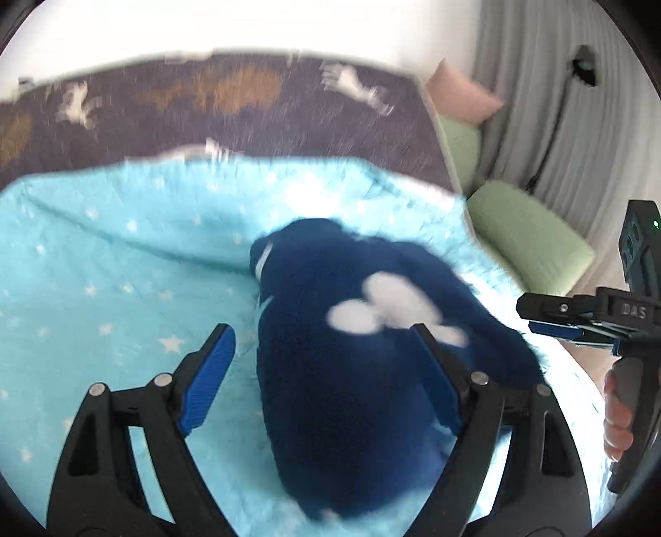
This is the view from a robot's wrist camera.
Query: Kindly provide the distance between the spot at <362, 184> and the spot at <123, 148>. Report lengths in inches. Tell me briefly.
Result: The distance from the spot at <362, 184> to the spot at <123, 148> is 23.7 inches.
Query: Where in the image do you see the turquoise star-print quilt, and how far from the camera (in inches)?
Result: <103, 264>, 12.3 inches
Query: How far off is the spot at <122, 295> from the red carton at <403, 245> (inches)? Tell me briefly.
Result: I can't find the red carton in this picture.
